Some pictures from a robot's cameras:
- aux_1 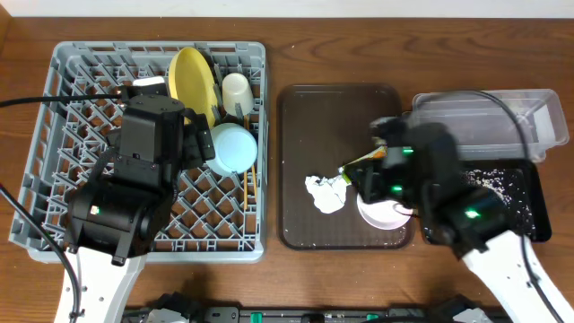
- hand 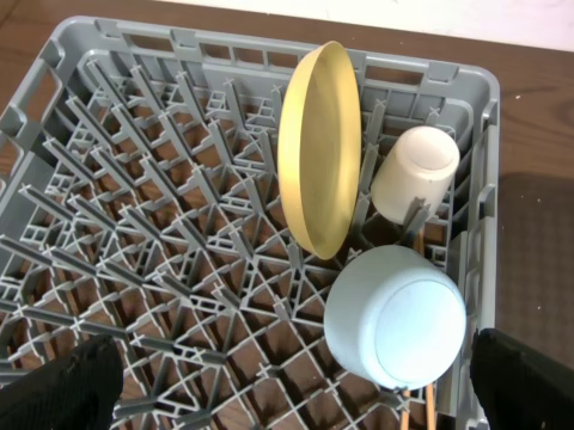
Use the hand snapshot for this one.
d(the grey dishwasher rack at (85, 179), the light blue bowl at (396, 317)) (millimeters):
385
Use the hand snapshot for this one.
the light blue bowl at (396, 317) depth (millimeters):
287
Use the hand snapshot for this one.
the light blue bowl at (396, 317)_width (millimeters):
108
